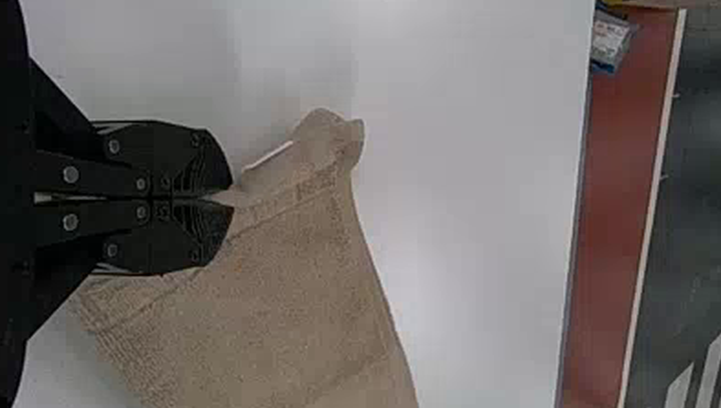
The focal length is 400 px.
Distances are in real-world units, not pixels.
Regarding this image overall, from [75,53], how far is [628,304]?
321.8 centimetres

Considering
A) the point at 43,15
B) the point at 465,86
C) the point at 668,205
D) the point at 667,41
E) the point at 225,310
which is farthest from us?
the point at 668,205

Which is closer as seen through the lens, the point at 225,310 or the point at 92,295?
the point at 92,295

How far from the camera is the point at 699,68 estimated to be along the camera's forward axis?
2493mm

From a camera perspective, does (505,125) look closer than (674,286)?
Yes

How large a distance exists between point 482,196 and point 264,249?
20.5 cm

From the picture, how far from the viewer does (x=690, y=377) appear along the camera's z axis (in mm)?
3652

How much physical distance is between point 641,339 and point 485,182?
130.13 inches

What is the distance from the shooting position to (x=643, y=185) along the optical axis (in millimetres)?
2415

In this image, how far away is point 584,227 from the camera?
212.9 cm

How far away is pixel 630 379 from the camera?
2.871 meters

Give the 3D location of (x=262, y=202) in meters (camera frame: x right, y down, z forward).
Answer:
(-0.058, -0.001, 0.238)

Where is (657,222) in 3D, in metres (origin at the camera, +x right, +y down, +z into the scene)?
(1.997, 0.123, 2.608)

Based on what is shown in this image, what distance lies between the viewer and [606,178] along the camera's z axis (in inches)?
84.75

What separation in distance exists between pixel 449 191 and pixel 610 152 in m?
2.224

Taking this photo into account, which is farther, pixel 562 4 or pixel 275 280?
pixel 562 4

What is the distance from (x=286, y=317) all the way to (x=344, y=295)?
4.5 centimetres

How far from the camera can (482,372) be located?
1.372 feet

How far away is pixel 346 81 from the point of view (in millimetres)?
259

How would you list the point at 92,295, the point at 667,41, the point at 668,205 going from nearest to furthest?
the point at 92,295 → the point at 667,41 → the point at 668,205

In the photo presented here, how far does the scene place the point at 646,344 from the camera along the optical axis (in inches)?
114.86

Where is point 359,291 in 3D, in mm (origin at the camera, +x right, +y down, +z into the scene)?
(-1, 65, 295)

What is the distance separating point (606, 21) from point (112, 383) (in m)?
2.046
